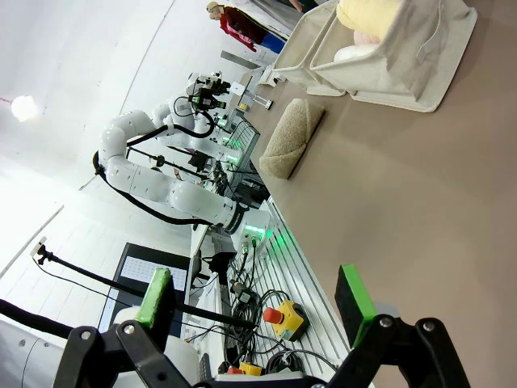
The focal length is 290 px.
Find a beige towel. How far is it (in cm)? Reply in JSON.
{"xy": [299, 121], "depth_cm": 69.6}
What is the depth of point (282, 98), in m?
1.143
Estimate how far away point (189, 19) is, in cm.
426.6
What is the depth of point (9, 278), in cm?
199.7
